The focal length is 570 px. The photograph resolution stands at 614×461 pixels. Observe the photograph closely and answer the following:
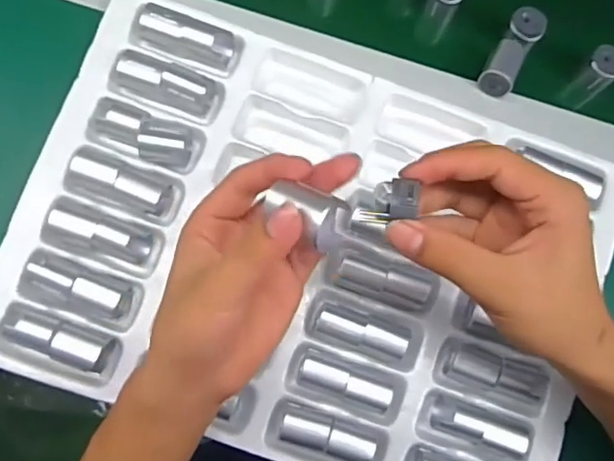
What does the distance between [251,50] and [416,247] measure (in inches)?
10.83

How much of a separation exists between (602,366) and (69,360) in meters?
0.355

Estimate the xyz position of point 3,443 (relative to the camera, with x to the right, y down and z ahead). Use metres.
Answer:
(-0.598, 0.421, 1.140)

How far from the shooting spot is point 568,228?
0.282 meters

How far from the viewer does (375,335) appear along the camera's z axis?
1.418 ft

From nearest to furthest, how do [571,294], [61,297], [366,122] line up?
[571,294] → [61,297] → [366,122]

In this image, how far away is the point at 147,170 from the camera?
456mm

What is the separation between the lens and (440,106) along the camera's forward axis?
0.483m

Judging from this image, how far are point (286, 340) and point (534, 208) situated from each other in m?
0.230

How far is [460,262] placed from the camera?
282 millimetres

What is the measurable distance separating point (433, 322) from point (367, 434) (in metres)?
0.101

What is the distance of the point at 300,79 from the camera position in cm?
49.6

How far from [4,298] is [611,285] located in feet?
1.914

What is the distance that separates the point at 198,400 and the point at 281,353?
4.99 inches

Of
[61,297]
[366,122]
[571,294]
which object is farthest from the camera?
[366,122]

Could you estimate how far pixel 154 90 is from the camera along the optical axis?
46.5 cm

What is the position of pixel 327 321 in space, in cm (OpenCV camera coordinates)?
(1.6, 7.0, 43.4)

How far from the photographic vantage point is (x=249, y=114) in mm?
485

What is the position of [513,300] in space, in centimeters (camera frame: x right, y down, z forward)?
(10.4, 3.5, 28.2)

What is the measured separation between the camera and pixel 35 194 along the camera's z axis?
0.453m

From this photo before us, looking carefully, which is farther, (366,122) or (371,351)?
(366,122)

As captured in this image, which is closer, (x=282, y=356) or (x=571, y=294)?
(x=571, y=294)

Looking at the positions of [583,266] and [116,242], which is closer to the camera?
[583,266]
